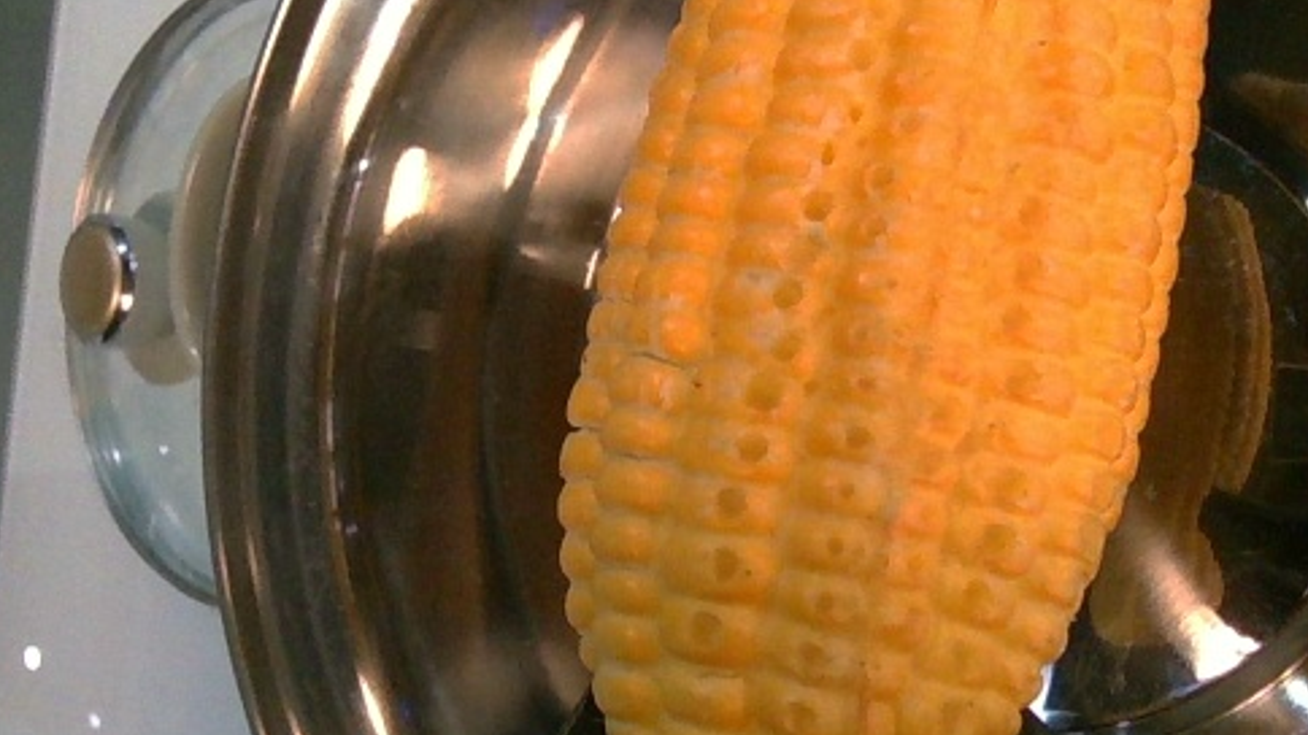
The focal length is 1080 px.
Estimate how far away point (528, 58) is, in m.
0.191
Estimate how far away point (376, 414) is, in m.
0.196
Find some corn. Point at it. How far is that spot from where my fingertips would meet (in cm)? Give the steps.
Where the fingertips would meet: pixel (788, 673), depth ~ 10.0 cm
Corn: pixel (879, 317), depth ~ 7.3 cm
Forward = object depth - fingertip depth = 7.3 - 10.0 = -2.7 cm
Right of the fingertips ~ 0.4 cm
Down from the fingertips ~ -3.0 cm
Straight-line distance = sqrt(forward**2 + right**2 + down**2) = sqrt((-2.7)**2 + 0.4**2 + (-3.0)**2) = 4.1 cm
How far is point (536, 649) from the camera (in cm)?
19.7
